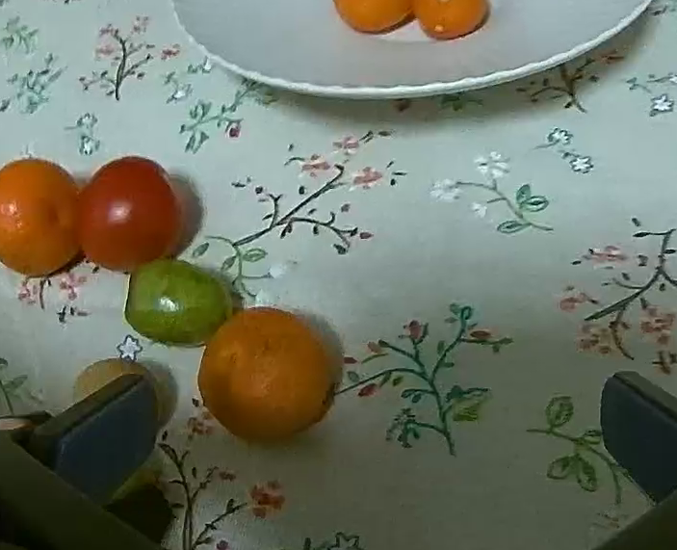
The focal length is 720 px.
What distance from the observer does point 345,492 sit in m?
0.189

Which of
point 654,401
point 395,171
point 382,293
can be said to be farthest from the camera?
point 395,171

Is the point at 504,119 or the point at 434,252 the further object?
the point at 504,119

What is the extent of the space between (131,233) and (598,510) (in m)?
0.168

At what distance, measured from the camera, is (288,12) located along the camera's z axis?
11.78 inches

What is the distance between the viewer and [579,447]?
7.31 inches

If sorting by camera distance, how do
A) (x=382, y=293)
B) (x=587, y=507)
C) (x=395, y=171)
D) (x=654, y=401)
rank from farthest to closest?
(x=395, y=171)
(x=382, y=293)
(x=587, y=507)
(x=654, y=401)

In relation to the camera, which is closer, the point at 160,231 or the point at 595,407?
the point at 595,407

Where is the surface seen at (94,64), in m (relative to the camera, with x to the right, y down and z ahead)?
(-0.120, -0.100, 0.325)

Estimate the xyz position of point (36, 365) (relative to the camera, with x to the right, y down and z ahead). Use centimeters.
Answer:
(-10.6, 3.3, 23.5)

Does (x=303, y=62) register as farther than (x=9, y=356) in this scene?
Yes

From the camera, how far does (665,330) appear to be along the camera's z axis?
7.88 inches

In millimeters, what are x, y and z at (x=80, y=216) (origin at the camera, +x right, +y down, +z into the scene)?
(-91, -19, 241)

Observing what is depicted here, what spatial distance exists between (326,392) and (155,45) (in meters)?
0.213

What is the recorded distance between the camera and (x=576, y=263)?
21.9 cm

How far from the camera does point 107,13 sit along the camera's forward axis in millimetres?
351

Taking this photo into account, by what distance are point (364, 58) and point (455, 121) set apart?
0.047 meters

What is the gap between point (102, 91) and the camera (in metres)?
0.313

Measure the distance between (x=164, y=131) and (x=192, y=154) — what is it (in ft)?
0.076

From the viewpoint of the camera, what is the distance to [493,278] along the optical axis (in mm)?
220

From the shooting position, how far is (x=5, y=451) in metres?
0.082

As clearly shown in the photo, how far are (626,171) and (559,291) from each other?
0.060 metres

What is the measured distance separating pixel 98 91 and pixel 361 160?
137 mm
